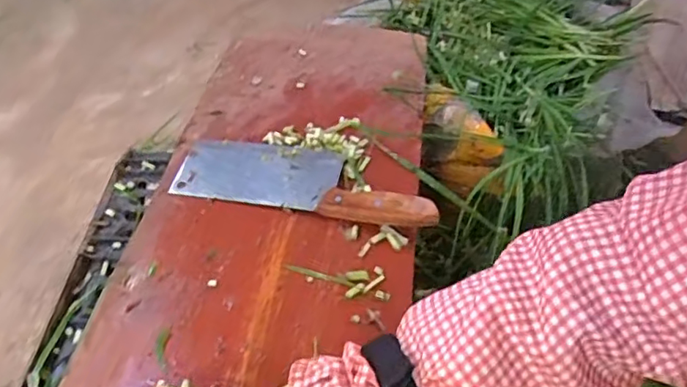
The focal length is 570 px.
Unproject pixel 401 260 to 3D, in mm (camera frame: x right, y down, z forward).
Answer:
(55, 64, 542)

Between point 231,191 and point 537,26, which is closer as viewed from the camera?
point 231,191

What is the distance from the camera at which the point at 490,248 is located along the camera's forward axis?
0.798 m

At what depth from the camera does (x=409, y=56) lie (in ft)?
2.565

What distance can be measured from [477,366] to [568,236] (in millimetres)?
87

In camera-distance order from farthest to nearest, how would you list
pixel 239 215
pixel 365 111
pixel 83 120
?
pixel 83 120
pixel 365 111
pixel 239 215

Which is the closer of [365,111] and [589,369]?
[589,369]

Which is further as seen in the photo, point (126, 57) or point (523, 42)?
point (126, 57)

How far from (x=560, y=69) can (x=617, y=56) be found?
0.095 meters

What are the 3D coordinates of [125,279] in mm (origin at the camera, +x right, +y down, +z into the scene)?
(-202, 80, 531)

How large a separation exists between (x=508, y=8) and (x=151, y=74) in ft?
2.873

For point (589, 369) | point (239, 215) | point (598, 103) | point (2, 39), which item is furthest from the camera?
point (2, 39)

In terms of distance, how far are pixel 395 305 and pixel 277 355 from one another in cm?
11.1

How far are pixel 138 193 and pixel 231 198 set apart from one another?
12.7 centimetres

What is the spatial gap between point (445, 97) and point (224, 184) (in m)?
0.304

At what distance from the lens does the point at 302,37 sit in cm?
80.4

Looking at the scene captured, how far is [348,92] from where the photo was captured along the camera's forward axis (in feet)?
2.335

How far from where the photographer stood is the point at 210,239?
1.812ft

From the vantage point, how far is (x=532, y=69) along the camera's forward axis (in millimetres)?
831

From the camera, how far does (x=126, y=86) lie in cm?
135.7

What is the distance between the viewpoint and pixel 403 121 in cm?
68.9

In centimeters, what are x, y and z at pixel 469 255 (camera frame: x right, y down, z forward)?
(17.7, 8.7, 80.3)

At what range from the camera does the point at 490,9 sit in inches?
37.14
